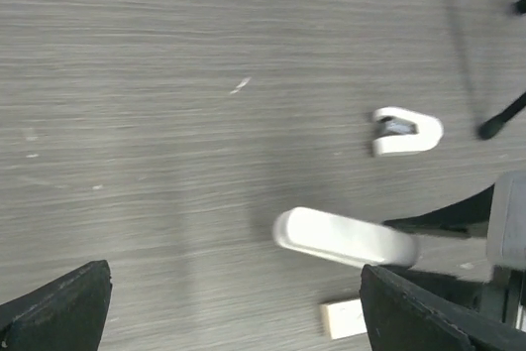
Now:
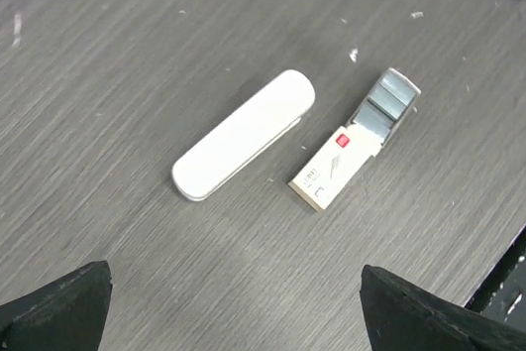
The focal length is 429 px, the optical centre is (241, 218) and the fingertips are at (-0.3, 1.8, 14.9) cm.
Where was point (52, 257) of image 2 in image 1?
[147, 228]
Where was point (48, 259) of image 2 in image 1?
[144, 227]
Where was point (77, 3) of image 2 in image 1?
[283, 100]
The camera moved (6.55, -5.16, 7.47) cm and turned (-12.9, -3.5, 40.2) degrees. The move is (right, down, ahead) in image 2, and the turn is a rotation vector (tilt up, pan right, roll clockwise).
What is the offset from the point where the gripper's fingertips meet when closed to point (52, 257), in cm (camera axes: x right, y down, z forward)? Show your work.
In image 1: (147, 228)
Lens distortion: small
Without the rotation = (147, 228) rotated by (12.9, 3.5, -40.2) degrees = (168, 188)
Shift in x = 168 - 52 = 116 px
Pixels from centre = 168 - 241 = -73 px
Depth = (focal length × move right - pixels from centre × move ahead) / shift = (429 × 6.55 - (-73) × 7.47) / 116 = (2809.95 - (-545.31)) / 116 = 3355.26 / 116 = 28.9 cm
Right of the camera = (x - centre x) × depth / focal length = (52 - 241) × 28.9 / 429 = -12.7 cm
Down from the camera = (y - centre y) × depth / focal length = (257 - 218) × 28.9 / 429 = 2.6 cm
Offset = (right, down, depth) - fingertips = (-12.7, 2.6, 28.9) - (-0.3, 1.8, 14.9) = (-12.4, 0.8, 14.0) cm
Between the fingers? no
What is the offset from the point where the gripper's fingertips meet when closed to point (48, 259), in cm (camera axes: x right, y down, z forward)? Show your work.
In image 1: (144, 227)
Lens distortion: small
Without the rotation = (144, 227) rotated by (12.9, 3.5, -40.2) degrees = (165, 189)
Shift in x = 165 - 48 = 117 px
Pixels from centre = 165 - 241 = -76 px
Depth = (focal length × move right - pixels from centre × move ahead) / shift = (429 × 6.55 - (-76) × 7.47) / 117 = (2809.95 - (-567.72)) / 117 = 3377.67 / 117 = 28.9 cm
Right of the camera = (x - centre x) × depth / focal length = (48 - 241) × 28.9 / 429 = -13.0 cm
Down from the camera = (y - centre y) × depth / focal length = (259 - 218) × 28.9 / 429 = 2.8 cm
Offset = (right, down, depth) - fingertips = (-13.0, 2.8, 28.9) - (-0.3, 1.8, 14.9) = (-12.7, 1.0, 14.0) cm
Between the fingers? no
